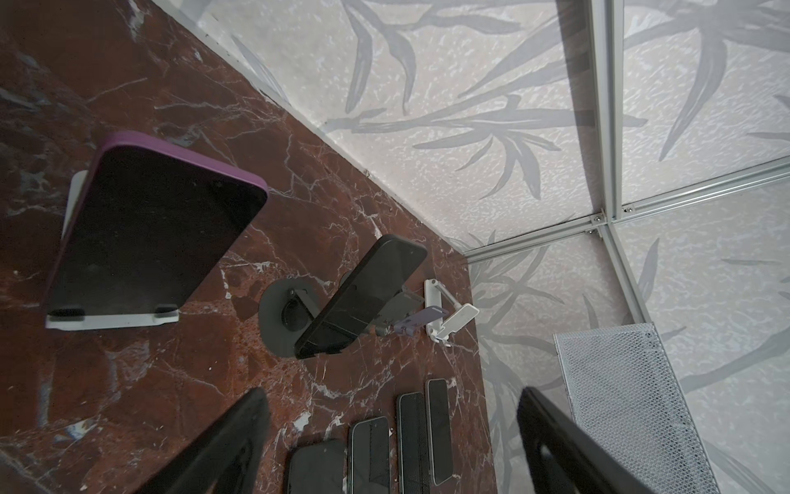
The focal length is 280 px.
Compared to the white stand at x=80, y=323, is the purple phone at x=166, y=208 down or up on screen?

up

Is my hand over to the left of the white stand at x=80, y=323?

no

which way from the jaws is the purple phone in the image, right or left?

left

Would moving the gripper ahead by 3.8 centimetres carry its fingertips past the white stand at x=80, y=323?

no

